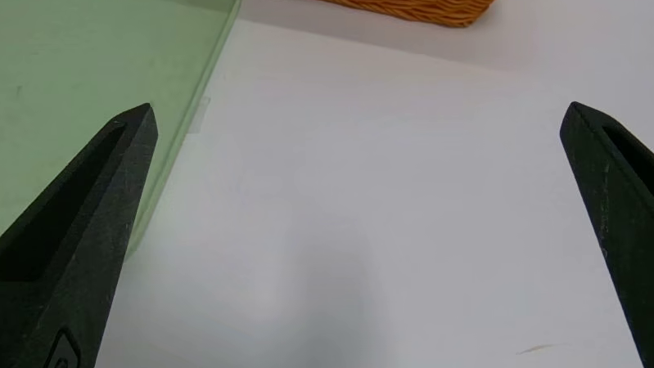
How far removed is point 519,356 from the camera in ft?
0.839

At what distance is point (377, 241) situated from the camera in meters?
0.283

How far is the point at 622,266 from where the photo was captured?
0.103 metres

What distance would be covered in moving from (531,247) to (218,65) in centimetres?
22.2

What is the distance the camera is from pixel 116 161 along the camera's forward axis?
0.103 meters

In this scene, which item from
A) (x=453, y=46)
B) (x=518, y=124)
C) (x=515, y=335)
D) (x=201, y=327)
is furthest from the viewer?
(x=453, y=46)

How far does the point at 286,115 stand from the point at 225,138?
0.042m

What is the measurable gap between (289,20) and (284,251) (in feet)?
0.640

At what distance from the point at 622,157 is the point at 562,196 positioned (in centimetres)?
23.1

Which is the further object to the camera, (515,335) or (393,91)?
(393,91)

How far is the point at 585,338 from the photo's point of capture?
0.876 feet

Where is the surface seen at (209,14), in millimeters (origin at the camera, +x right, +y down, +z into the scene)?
(-85, -122, 374)

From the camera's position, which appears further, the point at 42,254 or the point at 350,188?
the point at 350,188

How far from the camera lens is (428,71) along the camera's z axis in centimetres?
37.6

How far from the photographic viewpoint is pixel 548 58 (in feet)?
1.332

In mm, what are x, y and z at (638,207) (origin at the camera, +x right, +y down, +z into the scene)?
(56, 4, 97)

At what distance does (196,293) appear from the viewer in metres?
0.250

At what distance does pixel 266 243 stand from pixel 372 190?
70mm

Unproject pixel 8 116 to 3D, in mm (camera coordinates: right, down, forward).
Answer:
(-180, -38, 293)

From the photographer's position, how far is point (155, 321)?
23.9 centimetres

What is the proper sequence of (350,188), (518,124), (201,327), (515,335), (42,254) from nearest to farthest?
1. (42,254)
2. (201,327)
3. (515,335)
4. (350,188)
5. (518,124)

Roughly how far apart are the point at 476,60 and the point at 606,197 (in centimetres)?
30.3

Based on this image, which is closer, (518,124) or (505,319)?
(505,319)
